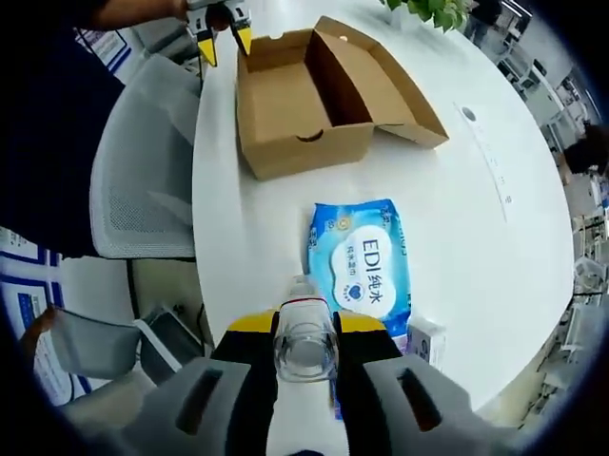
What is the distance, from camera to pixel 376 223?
22.7 centimetres

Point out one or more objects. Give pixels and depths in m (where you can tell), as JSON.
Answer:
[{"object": "clear plastic bottle", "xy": [304, 350]}, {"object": "small white carton", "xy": [425, 339], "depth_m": 0.179}, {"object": "green plant", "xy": [428, 9]}, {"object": "box", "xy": [314, 90], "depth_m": 0.317}, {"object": "blue wet-wipe pack", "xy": [360, 266], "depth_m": 0.219}]

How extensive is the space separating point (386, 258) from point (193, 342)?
0.796m

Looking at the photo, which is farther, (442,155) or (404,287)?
(442,155)

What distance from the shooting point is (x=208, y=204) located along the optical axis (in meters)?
0.290

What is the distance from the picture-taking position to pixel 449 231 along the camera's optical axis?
254 mm

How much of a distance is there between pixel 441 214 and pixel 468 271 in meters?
0.109

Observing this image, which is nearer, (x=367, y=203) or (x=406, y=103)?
(x=367, y=203)

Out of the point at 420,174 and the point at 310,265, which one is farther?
the point at 420,174

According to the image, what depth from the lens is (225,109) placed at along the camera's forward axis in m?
0.327

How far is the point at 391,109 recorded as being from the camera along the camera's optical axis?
28.5 cm

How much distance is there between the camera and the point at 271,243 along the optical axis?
10.66 inches

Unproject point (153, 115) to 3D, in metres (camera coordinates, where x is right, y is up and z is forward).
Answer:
(-0.294, 0.212, 0.261)

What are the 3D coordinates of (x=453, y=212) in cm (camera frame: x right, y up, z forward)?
(23.9, 2.0, 25.9)

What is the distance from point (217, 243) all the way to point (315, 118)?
255 mm

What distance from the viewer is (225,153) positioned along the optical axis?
12.01 inches

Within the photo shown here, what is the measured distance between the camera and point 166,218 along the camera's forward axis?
0.258 m

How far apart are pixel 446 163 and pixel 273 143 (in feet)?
0.956
